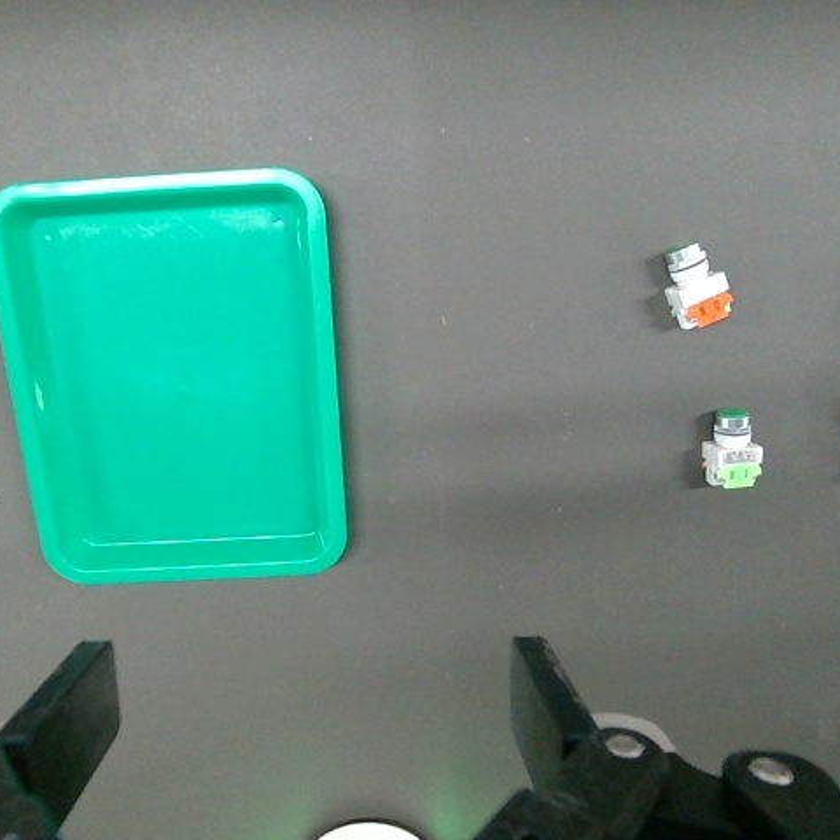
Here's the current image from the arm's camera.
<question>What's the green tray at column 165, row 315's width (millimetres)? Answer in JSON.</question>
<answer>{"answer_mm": 261}</answer>
